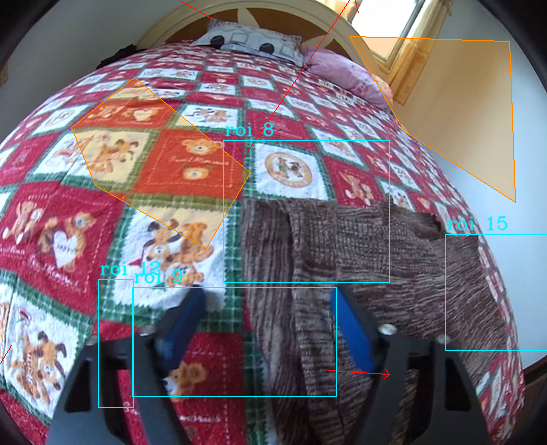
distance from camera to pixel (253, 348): 0.105m
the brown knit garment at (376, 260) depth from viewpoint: 0.157m
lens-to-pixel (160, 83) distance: 0.287m
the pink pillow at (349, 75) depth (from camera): 0.840m
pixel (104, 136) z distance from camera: 0.160m
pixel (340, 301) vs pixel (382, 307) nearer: pixel (340, 301)
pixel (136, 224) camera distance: 0.125m
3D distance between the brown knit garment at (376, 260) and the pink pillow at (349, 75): 1.170m
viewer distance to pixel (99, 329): 0.081m
